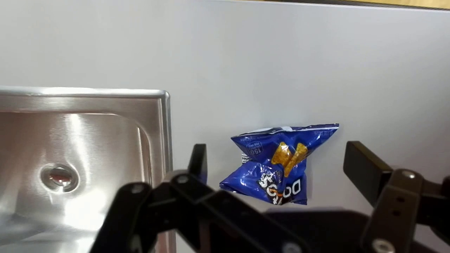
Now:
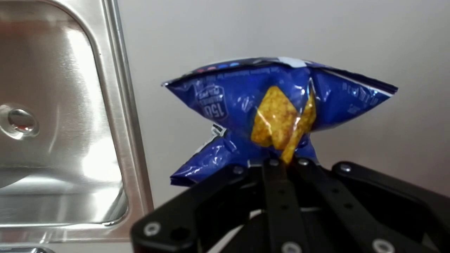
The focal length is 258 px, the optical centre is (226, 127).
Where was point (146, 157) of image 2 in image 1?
hidden
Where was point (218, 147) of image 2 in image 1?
moved
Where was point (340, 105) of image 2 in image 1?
moved
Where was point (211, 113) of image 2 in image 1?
moved
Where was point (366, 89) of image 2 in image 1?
moved
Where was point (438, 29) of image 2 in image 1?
[382, 142]
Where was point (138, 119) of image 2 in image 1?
hidden
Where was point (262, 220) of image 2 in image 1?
on the gripper
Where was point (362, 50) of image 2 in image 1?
[332, 152]
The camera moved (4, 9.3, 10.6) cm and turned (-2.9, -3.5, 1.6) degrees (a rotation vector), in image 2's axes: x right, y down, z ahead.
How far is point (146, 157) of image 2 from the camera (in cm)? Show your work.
Same point in image 1: hidden, so can't triangulate
Depth by eye ≈ 31.9 cm
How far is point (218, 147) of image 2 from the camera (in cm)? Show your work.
Same point in image 1: it moved, so can't triangulate
Depth by eye ≈ 15.9 cm
